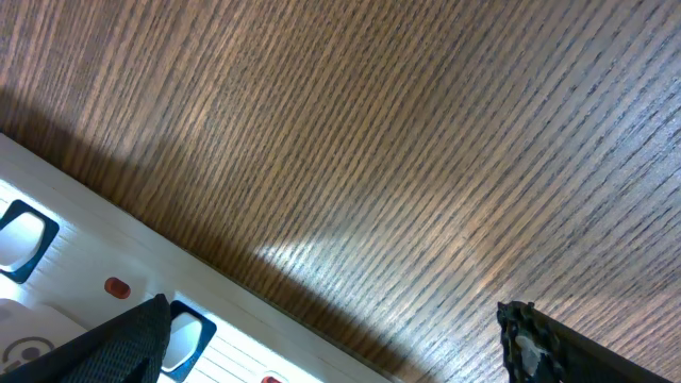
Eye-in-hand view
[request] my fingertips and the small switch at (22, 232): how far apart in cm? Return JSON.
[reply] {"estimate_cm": 9.1}
